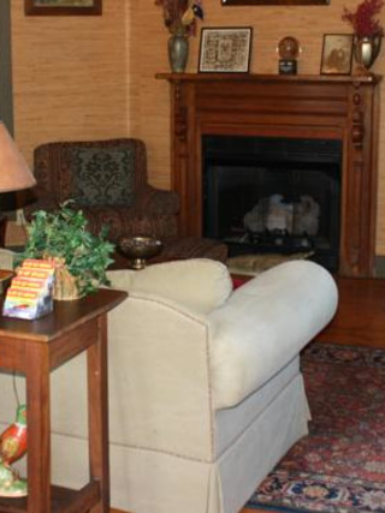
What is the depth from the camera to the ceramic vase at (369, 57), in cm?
690.2
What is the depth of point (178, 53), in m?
7.453
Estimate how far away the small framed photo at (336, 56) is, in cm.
710.9
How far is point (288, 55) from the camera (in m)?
7.191
